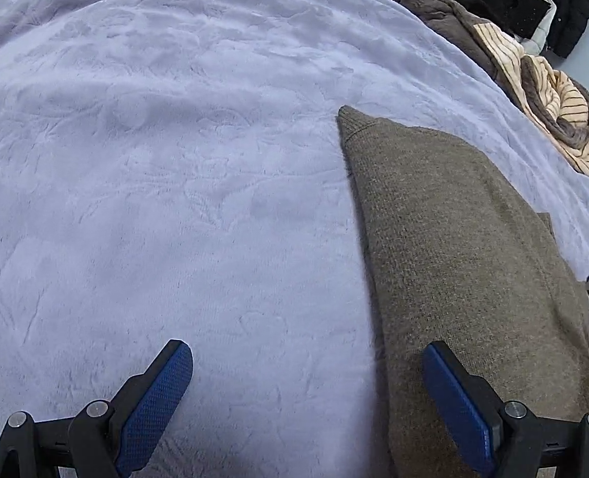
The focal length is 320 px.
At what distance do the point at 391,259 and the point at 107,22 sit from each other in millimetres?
290

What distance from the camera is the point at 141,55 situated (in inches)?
7.15

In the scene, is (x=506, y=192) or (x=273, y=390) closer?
(x=273, y=390)

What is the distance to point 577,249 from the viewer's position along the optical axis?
0.28 m

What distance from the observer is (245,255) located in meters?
0.15

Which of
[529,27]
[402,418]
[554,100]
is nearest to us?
[402,418]

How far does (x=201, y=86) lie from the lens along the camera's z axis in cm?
18.7

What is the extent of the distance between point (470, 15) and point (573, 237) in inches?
17.71

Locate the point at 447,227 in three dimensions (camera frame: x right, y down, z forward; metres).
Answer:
(0.084, -0.007, 0.161)

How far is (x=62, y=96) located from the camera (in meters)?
0.15

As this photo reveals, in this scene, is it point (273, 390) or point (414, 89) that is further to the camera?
point (414, 89)

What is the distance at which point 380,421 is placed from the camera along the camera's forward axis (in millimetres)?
123

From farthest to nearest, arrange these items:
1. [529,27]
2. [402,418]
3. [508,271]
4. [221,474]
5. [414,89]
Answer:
[529,27], [414,89], [508,271], [402,418], [221,474]

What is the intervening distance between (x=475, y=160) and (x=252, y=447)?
23.4 centimetres

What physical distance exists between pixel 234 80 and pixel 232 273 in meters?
0.14

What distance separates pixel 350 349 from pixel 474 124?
26.4 cm

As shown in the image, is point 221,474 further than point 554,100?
No

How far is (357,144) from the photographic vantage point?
0.20 metres

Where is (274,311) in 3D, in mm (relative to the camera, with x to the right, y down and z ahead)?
(-9, 32, 139)

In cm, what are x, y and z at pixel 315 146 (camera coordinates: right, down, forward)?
(1.3, -5.9, 19.7)

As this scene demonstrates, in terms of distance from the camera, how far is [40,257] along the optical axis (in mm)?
112

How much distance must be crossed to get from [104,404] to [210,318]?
0.06 m

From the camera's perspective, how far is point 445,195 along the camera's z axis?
0.580 feet
